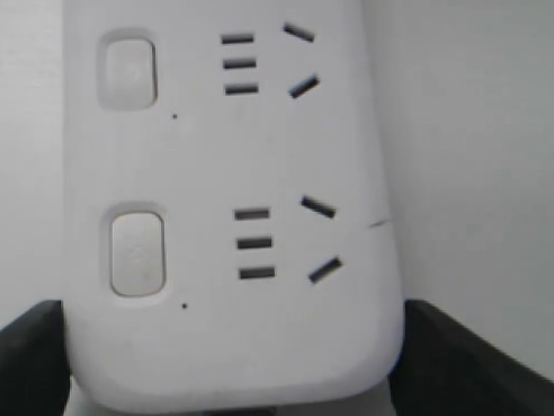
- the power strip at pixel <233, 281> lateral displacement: left by 0.1cm
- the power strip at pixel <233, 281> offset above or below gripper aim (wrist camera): up by 2.1cm
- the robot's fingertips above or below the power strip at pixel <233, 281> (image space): below
